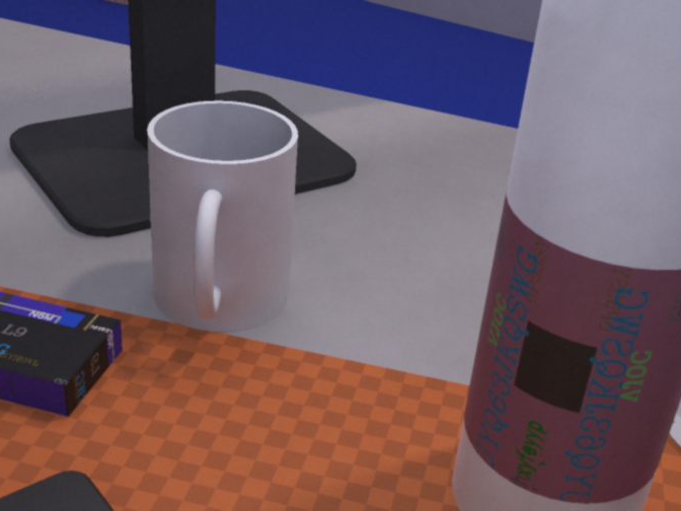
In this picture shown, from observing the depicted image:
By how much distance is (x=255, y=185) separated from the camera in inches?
19.40

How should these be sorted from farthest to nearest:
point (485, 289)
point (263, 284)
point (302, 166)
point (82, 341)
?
point (302, 166) → point (485, 289) → point (263, 284) → point (82, 341)

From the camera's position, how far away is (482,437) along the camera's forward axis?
0.402m

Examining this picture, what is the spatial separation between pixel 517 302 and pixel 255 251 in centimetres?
19.2

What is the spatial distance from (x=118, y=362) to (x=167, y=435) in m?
0.064

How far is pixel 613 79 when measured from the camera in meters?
0.300

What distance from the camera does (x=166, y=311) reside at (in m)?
0.543

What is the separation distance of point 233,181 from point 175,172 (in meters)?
0.030

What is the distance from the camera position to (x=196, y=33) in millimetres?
676

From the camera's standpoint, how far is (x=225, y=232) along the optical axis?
0.502m

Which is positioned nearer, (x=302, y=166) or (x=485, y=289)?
(x=485, y=289)

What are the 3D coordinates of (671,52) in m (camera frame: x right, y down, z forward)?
(0.102, -0.062, 0.288)

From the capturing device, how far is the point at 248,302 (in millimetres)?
531

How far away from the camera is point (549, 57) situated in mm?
319

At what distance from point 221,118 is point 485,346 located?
0.236 metres

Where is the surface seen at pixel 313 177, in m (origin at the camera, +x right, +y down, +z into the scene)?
(-0.019, -0.056, 0.684)

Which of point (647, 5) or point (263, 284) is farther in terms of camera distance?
point (263, 284)
